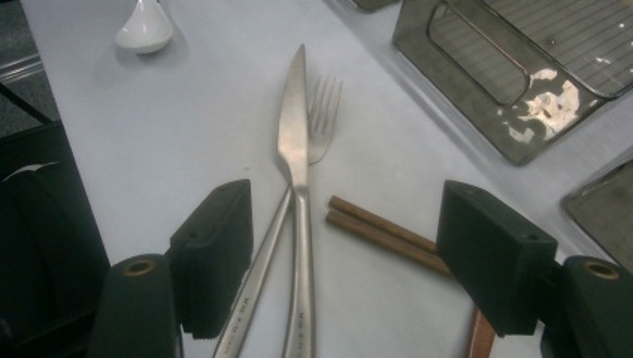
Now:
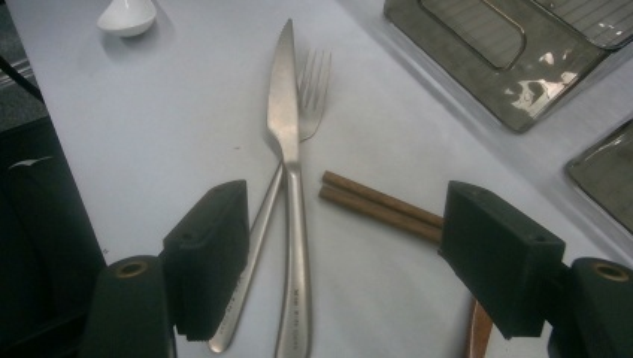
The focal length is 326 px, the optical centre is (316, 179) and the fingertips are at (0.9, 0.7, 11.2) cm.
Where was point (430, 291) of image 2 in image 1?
[430, 317]
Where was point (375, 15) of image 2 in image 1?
[384, 43]
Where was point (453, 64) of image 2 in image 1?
[457, 96]
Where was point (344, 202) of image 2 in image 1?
[349, 227]
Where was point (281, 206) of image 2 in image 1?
[288, 229]
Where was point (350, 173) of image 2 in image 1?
[355, 199]
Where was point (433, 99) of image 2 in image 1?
[438, 128]
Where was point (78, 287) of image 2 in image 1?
[81, 294]
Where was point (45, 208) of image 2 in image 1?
[52, 214]
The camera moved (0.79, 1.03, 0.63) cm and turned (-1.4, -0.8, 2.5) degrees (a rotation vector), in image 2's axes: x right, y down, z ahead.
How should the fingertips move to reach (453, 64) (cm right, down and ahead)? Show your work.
In image 1: (457, 96)
Lens distortion: small
With the camera's turn undone = (457, 96) rotated by (1.4, 0.8, -2.5) degrees = (459, 81)
Parallax in y = 81 - 64 = 17 px
Pixels from centre = 81 - 179 = -98 px
Depth = (focal length · move down - pixels from centre · move ahead) / parallax = (326 · 1.03 - (-98) · 0.63) / 17 = (335.78 - (-61.74)) / 17 = 397.52 / 17 = 23.4 cm
Right of the camera = (x - centre x) · depth / focal length = (453 - 316) · 23.4 / 326 = 9.8 cm
Down from the camera = (y - centre y) · depth / focal length = (64 - 179) · 23.4 / 326 = -8.3 cm
From the fingertips = (right, down, depth) - fingertips = (9.8, -8.3, 23.4) - (0.9, 0.7, 11.2) = (8.9, -9.0, 12.2) cm
Would the fingertips close on that exact spot? no
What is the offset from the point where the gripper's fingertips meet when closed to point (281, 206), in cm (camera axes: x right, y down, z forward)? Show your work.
In image 1: (288, 229)
Lens distortion: small
With the camera's turn undone = (288, 229) rotated by (1.4, 0.8, -2.5) degrees = (295, 222)
Parallax in y = 222 - 206 = 16 px
Pixels from centre = 222 - 179 = 43 px
Depth = (focal length · move down - pixels from centre · move ahead) / parallax = (326 · 1.03 - 43 · 0.63) / 16 = (335.78 - 27.09) / 16 = 308.69 / 16 = 19.3 cm
Right of the camera = (x - centre x) · depth / focal length = (281 - 316) · 19.3 / 326 = -2.1 cm
Down from the camera = (y - centre y) · depth / focal length = (206 - 179) · 19.3 / 326 = 1.6 cm
From the fingertips = (right, down, depth) - fingertips = (-2.1, 1.6, 19.3) - (0.9, 0.7, 11.2) = (-3.0, 0.9, 8.1) cm
Would the fingertips close on that exact spot? no
